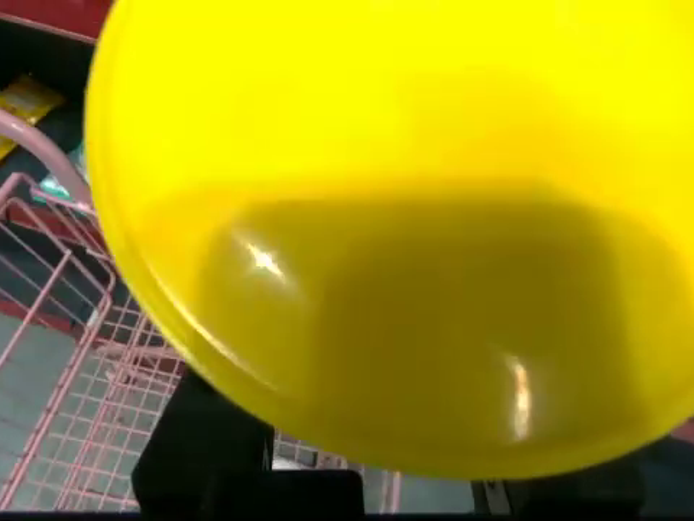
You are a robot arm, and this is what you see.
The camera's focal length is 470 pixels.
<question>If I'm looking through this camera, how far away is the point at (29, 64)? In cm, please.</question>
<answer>Estimated at 87.2cm.</answer>
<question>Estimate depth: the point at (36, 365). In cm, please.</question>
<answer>Roughly 111.5cm.</answer>
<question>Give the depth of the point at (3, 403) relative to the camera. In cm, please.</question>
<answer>Roughly 105.7cm from the viewpoint.</answer>
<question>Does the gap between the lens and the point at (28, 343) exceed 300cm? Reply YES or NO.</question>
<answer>NO.</answer>
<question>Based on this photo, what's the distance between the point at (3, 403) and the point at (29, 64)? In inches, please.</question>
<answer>I'd say 30.3in.</answer>
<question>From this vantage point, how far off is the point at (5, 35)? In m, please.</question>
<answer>It's 0.834m away.</answer>
